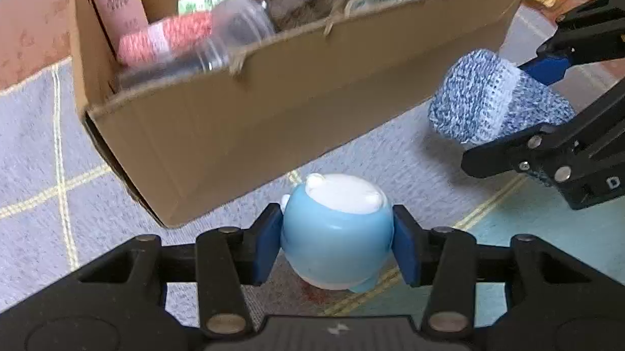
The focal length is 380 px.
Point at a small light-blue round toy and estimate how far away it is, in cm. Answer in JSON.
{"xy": [336, 230], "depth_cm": 12.5}
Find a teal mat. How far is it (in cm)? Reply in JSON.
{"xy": [569, 238], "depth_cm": 20.4}
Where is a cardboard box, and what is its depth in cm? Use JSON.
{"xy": [321, 96], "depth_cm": 18.5}
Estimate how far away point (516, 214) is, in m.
0.217
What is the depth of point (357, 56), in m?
0.177
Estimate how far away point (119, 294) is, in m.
0.062
